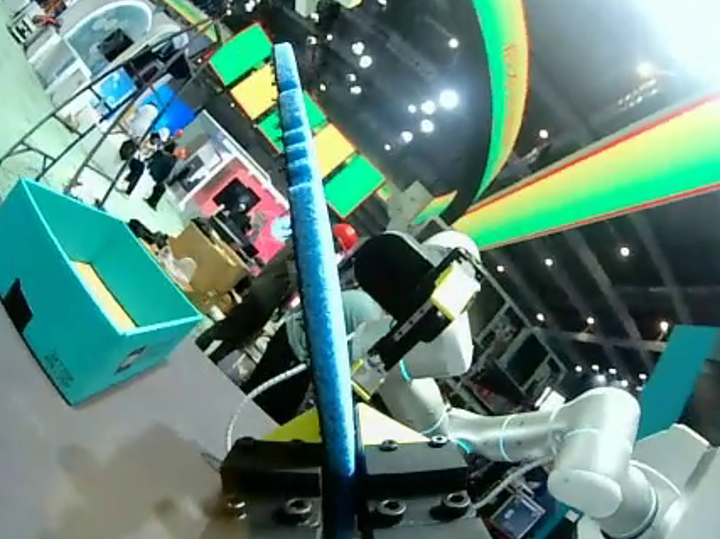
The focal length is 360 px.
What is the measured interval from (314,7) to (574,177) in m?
5.153

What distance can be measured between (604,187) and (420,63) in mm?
3368

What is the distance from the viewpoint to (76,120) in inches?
132.61

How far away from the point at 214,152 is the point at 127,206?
9.077ft

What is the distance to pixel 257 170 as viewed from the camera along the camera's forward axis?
6.466 m

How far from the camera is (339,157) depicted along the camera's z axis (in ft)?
23.060

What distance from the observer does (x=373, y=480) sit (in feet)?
0.215

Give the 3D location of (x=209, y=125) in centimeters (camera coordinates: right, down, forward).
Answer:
(-296.8, -286.8, 622.9)

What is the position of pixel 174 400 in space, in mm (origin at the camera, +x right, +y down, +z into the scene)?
(-359, 251, 590)

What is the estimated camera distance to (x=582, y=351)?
674.2 centimetres

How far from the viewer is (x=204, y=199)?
6.252 metres

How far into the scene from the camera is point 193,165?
20.260 ft

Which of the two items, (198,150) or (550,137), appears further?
(198,150)

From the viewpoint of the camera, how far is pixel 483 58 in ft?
13.346

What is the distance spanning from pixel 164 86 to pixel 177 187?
6.558ft

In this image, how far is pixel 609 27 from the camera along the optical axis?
2637mm

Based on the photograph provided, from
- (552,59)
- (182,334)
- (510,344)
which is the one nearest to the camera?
(182,334)

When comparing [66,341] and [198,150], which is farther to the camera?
[198,150]

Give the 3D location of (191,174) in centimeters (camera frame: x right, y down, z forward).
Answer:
(-324.5, -184.8, 617.5)

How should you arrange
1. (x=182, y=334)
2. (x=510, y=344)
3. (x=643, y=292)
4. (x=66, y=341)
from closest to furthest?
(x=66, y=341)
(x=182, y=334)
(x=510, y=344)
(x=643, y=292)

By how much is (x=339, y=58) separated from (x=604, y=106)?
4.992 m

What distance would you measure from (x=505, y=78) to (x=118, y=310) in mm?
4886

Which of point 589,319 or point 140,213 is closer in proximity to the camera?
point 140,213
